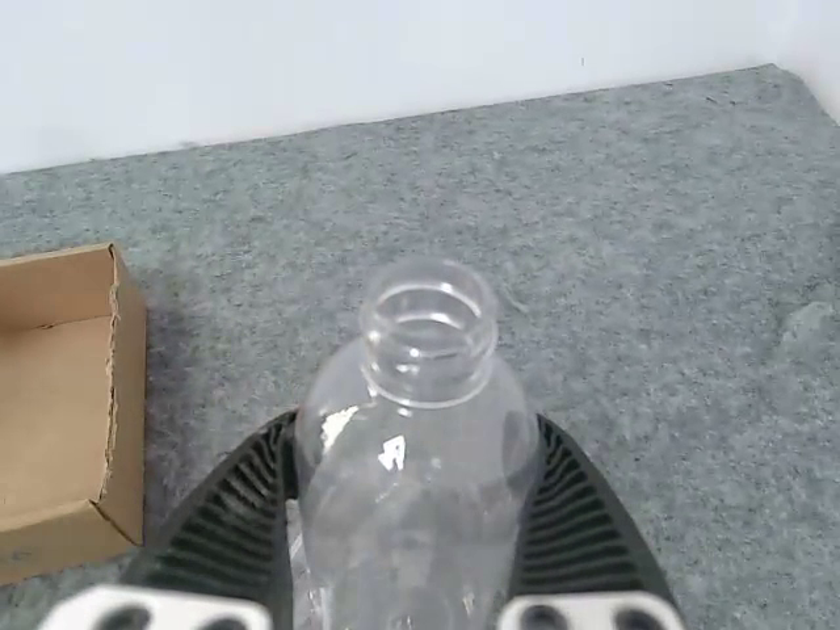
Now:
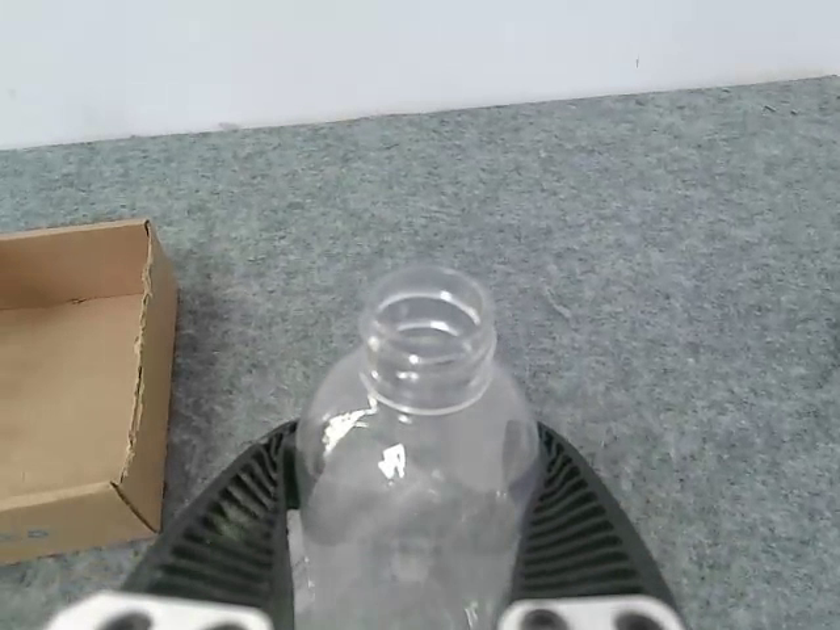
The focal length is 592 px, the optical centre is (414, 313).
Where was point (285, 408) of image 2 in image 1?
[258, 418]
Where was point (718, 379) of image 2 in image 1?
[669, 363]
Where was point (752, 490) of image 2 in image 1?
[703, 464]
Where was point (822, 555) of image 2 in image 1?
[768, 520]
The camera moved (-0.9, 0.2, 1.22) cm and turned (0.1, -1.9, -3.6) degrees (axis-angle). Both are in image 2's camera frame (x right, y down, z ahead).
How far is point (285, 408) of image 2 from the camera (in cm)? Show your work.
Match in image 1: (258, 418)
Lens distortion: small
Corrected for the turn = (258, 418) rotated by (-0.1, 1.9, 3.6) degrees = (273, 409)
Parallax in x = 273 − 285 = -12 px
Pixels from centre = 273 − 414 = -141 px
Depth = (focal length × move right − pixels from centre × move ahead) / parallax = (592 × (-0.9) − (-141) × 1.22) / (-12) = (-532.8 − (-172.02)) / (-12) = -360.78 / (-12) = 30.1 cm
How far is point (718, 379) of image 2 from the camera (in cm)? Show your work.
Match in image 1: (669, 363)
Lens distortion: small
Corrected for the turn = (669, 363) rotated by (-0.1, 1.9, 3.6) degrees = (689, 382)
Parallax in x = 689 − 718 = -29 px
Pixels from centre = 689 − 414 = 275 px
Depth = (focal length × move right − pixels from centre × move ahead) / parallax = (592 × (-0.9) − 275 × 1.22) / (-29) = (-532.8 − 335.5) / (-29) = -868.3 / (-29) = 29.9 cm
